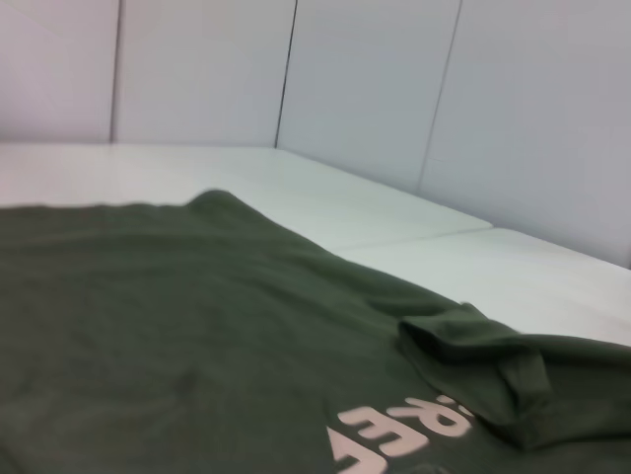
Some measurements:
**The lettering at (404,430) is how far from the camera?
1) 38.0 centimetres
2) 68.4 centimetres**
1

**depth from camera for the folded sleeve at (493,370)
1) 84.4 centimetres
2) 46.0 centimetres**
2

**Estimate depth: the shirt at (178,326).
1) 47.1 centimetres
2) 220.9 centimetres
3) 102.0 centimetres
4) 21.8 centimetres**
1

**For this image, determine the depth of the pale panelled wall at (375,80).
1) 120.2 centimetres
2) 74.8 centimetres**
1

